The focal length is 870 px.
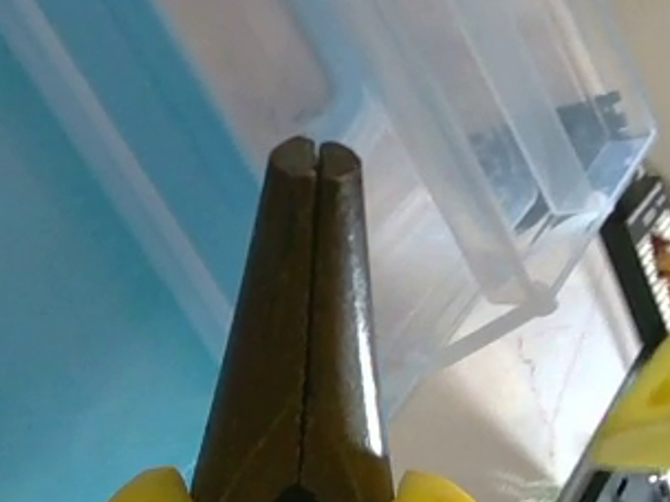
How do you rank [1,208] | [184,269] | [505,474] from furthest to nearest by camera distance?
[505,474] > [1,208] > [184,269]

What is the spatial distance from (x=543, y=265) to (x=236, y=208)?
0.11 metres

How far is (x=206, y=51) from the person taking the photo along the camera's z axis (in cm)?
36.8

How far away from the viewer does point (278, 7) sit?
0.40 meters

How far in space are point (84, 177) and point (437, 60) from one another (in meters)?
0.14

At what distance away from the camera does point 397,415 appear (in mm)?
425

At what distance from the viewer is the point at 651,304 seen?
0.59 meters

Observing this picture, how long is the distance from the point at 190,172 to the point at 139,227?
0.111 feet

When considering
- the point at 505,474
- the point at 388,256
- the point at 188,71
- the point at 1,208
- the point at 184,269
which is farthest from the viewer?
the point at 505,474

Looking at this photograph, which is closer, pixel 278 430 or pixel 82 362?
pixel 278 430

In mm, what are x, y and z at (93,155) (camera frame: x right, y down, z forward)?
(-67, -27, 236)

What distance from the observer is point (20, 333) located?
30.0 centimetres

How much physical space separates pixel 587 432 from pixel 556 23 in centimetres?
30.3

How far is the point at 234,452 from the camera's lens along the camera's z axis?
82mm

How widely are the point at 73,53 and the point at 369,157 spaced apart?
207mm

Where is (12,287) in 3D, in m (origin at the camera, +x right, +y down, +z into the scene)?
(-0.114, 0.013, 0.299)

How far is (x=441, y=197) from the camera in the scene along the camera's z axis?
313 millimetres

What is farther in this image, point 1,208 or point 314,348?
point 1,208

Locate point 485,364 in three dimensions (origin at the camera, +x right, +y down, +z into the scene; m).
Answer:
(0.082, 0.062, 0.485)

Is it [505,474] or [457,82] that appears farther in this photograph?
[505,474]

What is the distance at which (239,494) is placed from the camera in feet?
0.27

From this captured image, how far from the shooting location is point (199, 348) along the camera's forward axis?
1.155ft

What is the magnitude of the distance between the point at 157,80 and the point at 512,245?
5.27 inches
